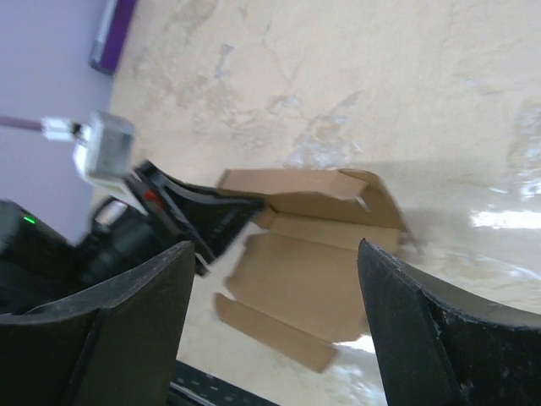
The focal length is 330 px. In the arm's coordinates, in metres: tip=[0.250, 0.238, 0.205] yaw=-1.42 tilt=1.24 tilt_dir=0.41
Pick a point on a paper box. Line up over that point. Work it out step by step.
Paper box: at (296, 292)
Where the gripper would land: (404, 274)
Error right in the image ≈ -0.085 m
Error up in the image ≈ -0.014 m
Image right, in the arm's axes = (cos(yaw), sin(yaw)) = (cos(-1.42), sin(-1.42)) = (0.150, -0.989)
Image up, in the arm's axes = (-sin(yaw), cos(yaw)) = (0.989, 0.150)
Move = error right · image right + error up · image up = -0.085 · (0.150, -0.989) + (-0.014) · (0.989, 0.150) = (-0.027, 0.082) m
New position = tip + move = (0.250, 0.238) + (-0.027, 0.082) = (0.223, 0.320) m
Length of the move = √((-0.027)² + 0.082²) = 0.086 m
Already lined up (within 0.02 m)? 0.086 ≥ 0.02, so no
